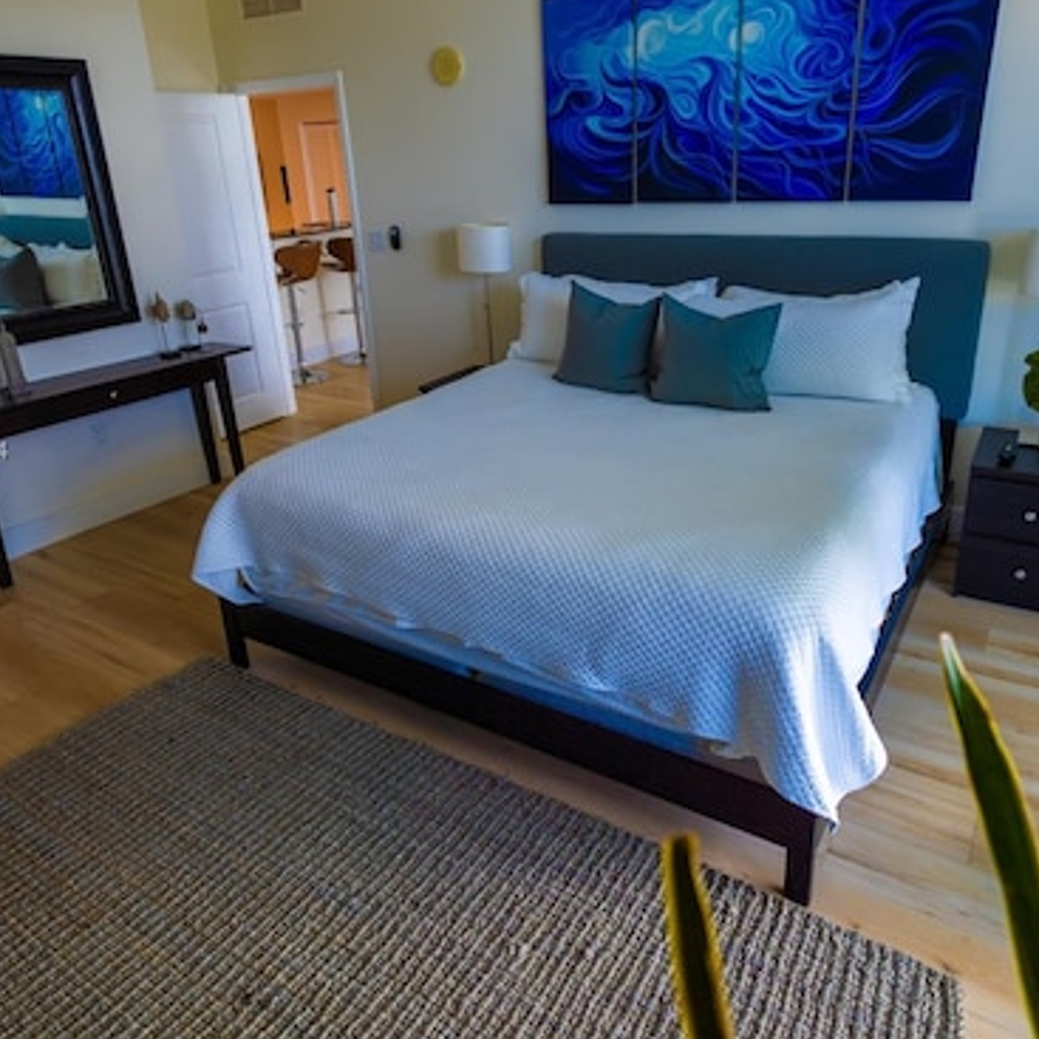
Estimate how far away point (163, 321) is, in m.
4.016
